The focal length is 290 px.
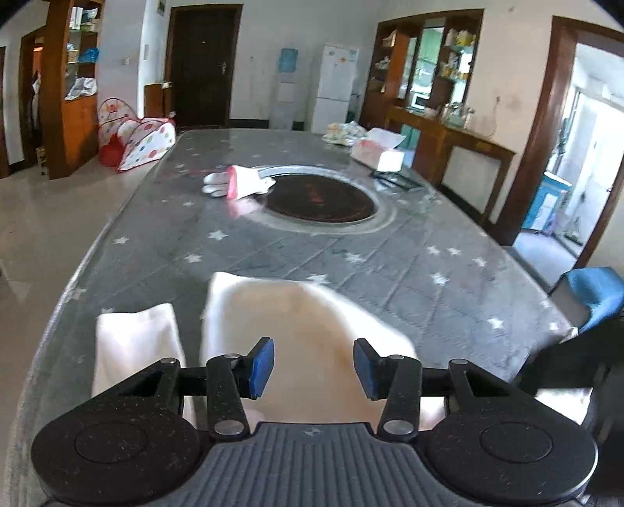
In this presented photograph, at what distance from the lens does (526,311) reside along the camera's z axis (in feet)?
1.119

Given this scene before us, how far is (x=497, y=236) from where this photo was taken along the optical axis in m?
2.062

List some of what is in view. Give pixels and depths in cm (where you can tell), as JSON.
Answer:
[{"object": "white garment", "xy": [312, 312]}, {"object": "tissue box", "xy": [378, 152], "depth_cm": 68.3}, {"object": "round dark hotplate", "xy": [320, 199], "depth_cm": 52.0}, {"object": "grey star-patterned table", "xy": [390, 265], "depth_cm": 37.5}]

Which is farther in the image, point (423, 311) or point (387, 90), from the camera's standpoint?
point (387, 90)

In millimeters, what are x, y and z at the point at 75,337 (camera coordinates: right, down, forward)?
(-233, 63, 206)

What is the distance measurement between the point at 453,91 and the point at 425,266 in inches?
125.25

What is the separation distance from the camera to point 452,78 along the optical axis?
2332mm

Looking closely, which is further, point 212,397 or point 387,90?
point 387,90

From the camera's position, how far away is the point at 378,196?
0.569 meters

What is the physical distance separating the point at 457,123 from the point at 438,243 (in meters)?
2.140

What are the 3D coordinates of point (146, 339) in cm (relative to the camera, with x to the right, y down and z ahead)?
(-14.5, 5.7, 21.7)

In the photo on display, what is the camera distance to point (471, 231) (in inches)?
20.51

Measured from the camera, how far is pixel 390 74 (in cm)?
333.2

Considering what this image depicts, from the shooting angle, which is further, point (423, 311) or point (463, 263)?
point (463, 263)

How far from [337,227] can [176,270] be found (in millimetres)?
244

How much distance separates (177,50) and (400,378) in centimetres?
484.9

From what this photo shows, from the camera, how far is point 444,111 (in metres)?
1.862

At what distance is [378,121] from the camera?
12.245 feet
